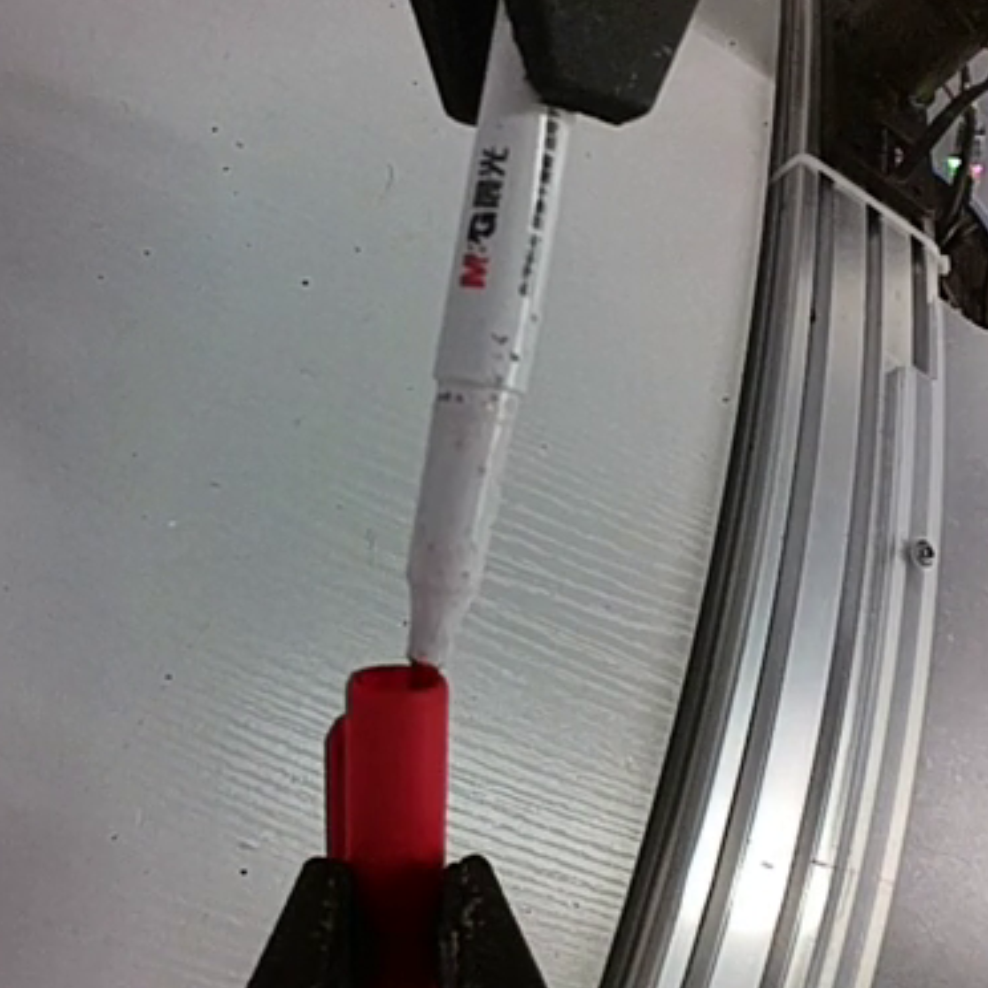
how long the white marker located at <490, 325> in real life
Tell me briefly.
The estimate for the length of the white marker located at <490, 325> is 0.061 metres.
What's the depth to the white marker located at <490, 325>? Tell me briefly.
The white marker located at <490, 325> sits 0.089 metres from the camera.
